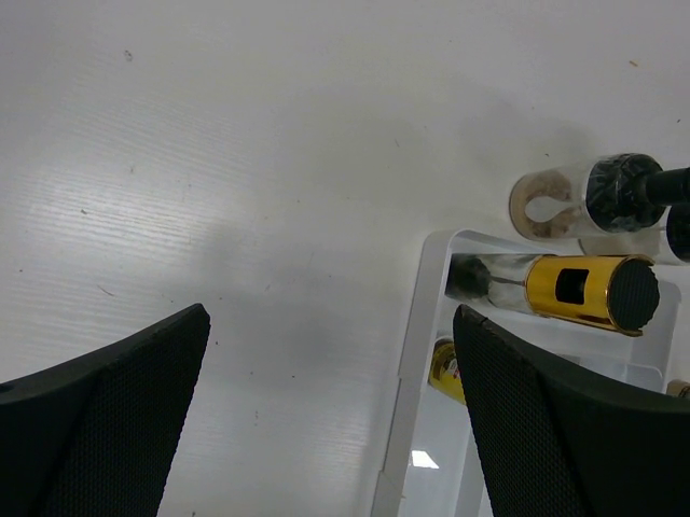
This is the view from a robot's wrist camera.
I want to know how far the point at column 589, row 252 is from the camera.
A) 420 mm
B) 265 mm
A
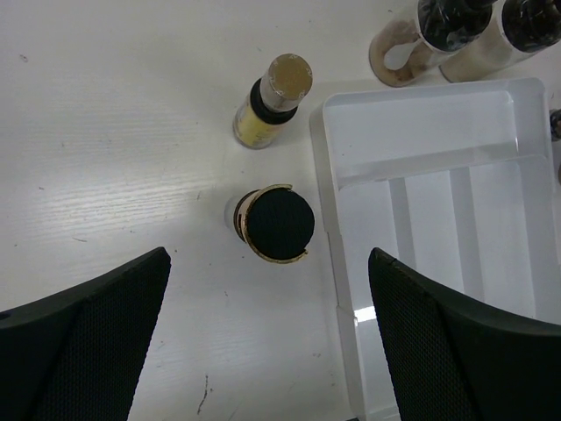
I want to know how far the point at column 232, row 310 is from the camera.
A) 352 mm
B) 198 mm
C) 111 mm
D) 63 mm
A
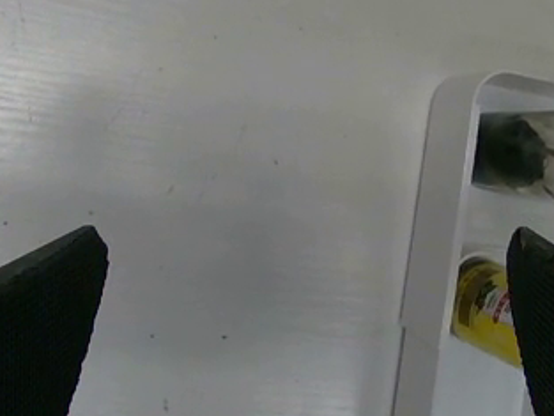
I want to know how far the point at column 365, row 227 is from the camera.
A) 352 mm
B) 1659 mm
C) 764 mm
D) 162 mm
A
